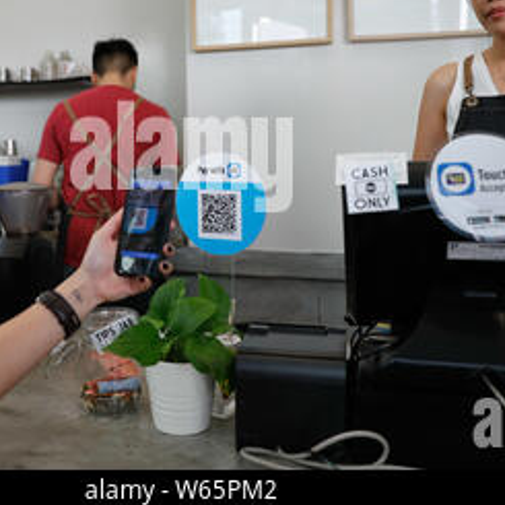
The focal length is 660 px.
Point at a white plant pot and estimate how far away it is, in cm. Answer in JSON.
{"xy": [180, 398], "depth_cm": 78.7}
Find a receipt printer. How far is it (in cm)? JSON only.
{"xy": [289, 386], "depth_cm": 74.5}
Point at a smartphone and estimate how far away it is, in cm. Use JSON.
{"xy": [145, 227], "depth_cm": 89.0}
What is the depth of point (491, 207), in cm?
73.0
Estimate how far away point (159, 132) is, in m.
1.907
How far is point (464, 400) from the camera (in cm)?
71.9
